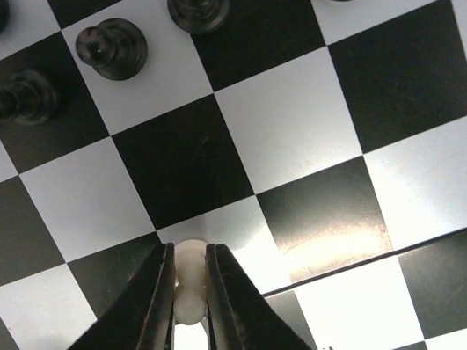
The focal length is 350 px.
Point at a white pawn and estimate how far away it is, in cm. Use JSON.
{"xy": [190, 308], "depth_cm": 8.5}
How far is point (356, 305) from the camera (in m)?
0.105
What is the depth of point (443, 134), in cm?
9.2
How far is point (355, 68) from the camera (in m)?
0.090
